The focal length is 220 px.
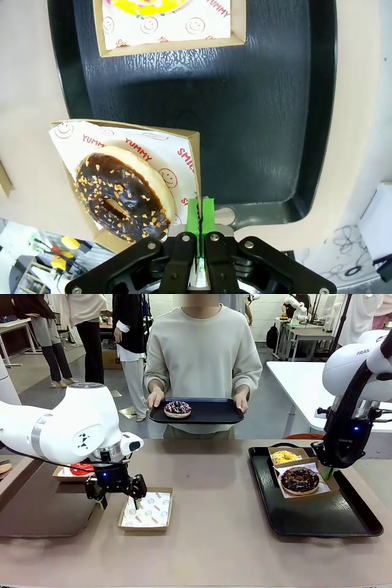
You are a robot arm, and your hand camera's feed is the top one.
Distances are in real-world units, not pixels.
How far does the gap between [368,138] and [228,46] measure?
0.212m

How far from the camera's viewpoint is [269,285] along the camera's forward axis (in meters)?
0.081

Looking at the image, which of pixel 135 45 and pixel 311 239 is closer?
pixel 135 45

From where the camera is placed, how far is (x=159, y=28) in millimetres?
172

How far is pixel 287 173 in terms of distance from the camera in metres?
0.263

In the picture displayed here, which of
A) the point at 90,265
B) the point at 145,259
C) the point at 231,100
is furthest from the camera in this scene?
the point at 90,265

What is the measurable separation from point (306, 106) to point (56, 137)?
0.796 ft

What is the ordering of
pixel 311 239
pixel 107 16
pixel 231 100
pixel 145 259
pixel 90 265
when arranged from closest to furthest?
pixel 145 259 → pixel 107 16 → pixel 231 100 → pixel 311 239 → pixel 90 265

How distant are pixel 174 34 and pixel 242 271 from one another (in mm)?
184

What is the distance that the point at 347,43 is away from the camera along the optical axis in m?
0.179

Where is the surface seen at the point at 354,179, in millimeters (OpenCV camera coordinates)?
(227, 39, 261)

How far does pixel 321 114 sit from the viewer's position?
20.5 cm

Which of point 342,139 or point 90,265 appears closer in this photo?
point 342,139

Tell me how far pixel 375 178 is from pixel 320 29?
157.1cm

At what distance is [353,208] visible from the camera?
1364 mm

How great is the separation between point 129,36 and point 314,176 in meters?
0.249

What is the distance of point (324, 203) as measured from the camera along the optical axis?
28.6 cm

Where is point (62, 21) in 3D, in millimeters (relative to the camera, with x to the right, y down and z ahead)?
(-148, -145, 182)

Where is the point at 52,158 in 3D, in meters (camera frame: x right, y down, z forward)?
(-0.229, 0.009, 0.302)

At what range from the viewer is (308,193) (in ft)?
0.839

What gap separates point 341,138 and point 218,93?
162 mm

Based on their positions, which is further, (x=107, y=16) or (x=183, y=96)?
(x=183, y=96)

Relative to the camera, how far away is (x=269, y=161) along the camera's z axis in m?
0.257
